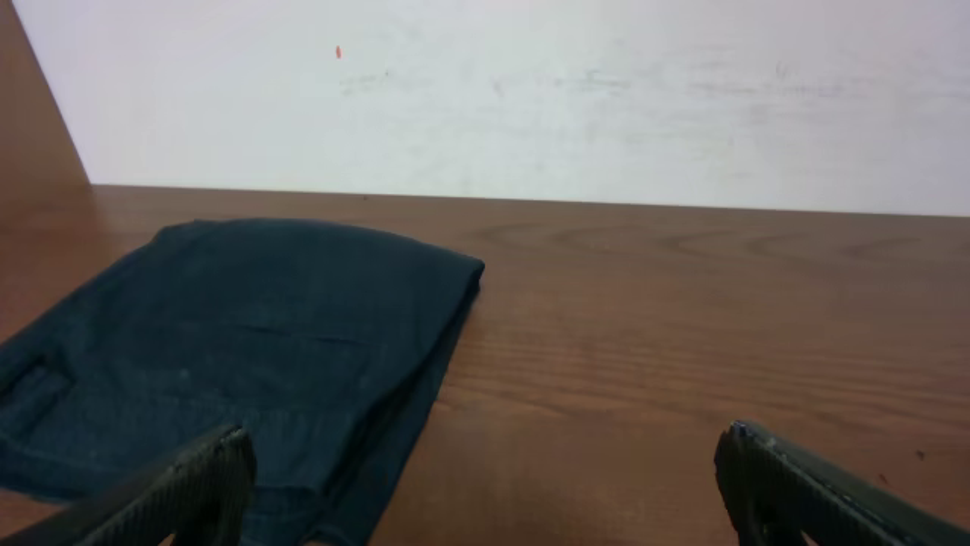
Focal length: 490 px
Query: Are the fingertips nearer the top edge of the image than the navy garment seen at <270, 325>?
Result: No
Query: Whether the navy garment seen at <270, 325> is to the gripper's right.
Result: No
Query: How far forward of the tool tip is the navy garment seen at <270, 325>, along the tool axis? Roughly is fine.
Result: 20 centimetres
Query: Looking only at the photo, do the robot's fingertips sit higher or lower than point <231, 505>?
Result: Higher
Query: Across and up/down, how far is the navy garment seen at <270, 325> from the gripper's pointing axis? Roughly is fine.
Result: 14 centimetres left, 10 centimetres down
